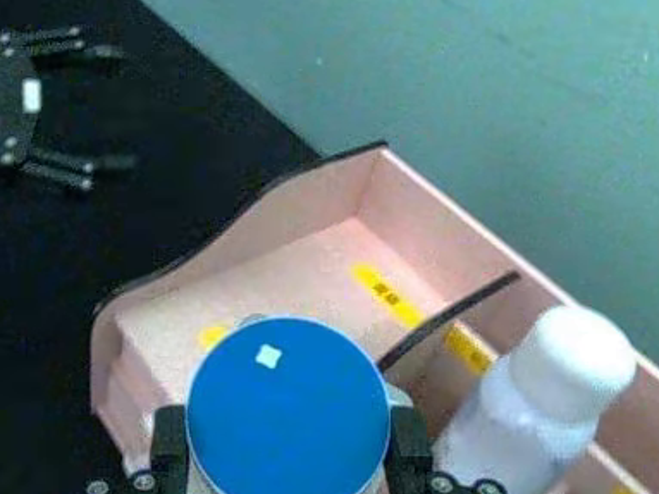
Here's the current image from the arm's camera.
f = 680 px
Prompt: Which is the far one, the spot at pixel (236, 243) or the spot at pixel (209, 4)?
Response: The spot at pixel (209, 4).

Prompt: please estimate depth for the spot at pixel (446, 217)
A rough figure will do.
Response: 38 centimeters.

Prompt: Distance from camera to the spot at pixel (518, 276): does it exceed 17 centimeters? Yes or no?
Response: Yes.

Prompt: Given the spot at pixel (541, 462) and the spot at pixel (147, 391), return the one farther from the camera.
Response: The spot at pixel (147, 391).

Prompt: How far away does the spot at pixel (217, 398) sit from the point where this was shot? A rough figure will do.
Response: 16 centimeters.

